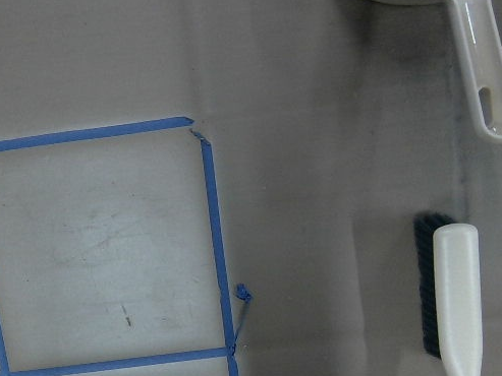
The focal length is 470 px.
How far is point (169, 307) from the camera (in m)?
0.49
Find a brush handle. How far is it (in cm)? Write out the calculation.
Location: (455, 240)
Endpoints: (439, 340), (481, 338)
Span in pixels = sqrt((481 - 439)**2 + (340 - 338)**2) = 42 px
Actual span ~ 3.7 cm
Distance from the camera = focal length * actual span / span in pixels = 470 * 3.7 / 42 = 41.4 cm
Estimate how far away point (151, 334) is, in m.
0.49
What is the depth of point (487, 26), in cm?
37.7
